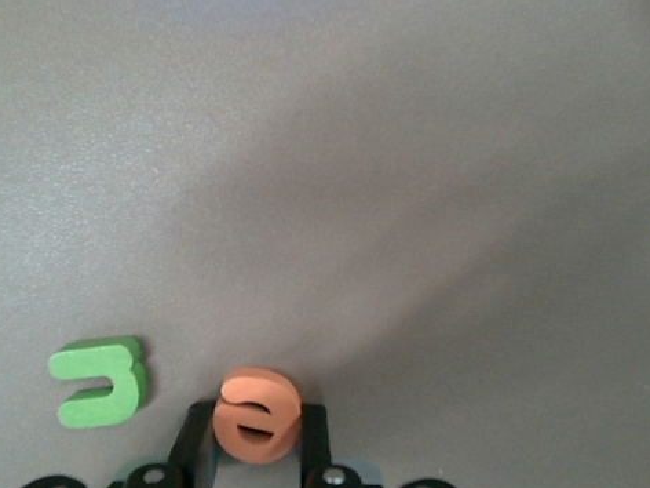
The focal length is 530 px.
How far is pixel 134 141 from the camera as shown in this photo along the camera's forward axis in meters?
0.14

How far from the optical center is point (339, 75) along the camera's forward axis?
0.14 metres

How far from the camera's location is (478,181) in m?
0.15

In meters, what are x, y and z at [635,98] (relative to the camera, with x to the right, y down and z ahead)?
(0.085, -0.040, 0.150)

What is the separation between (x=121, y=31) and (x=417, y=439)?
144 millimetres

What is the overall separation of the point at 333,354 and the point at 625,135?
4.00 inches

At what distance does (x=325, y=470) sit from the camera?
119 millimetres

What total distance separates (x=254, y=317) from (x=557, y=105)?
10.3 centimetres

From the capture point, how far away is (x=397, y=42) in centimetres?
14.5

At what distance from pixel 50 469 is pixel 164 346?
53 millimetres

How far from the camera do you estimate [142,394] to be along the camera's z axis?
149mm

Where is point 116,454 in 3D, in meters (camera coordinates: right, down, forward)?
(-0.063, 0.063, 0.157)

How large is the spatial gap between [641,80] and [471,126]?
0.05m

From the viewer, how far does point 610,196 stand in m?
0.15

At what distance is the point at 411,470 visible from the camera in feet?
0.53

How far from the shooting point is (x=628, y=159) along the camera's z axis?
152 millimetres

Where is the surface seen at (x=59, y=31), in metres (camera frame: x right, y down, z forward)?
(-0.072, -0.058, 0.140)

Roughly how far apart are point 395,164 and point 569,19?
0.06 meters
